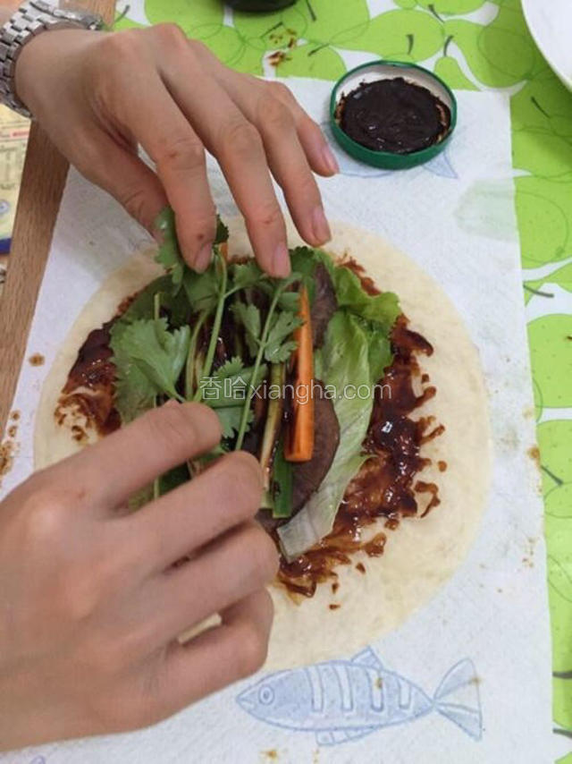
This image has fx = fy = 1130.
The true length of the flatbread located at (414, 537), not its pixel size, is 20.8cm.
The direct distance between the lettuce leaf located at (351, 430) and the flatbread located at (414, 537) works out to 5.6cm.
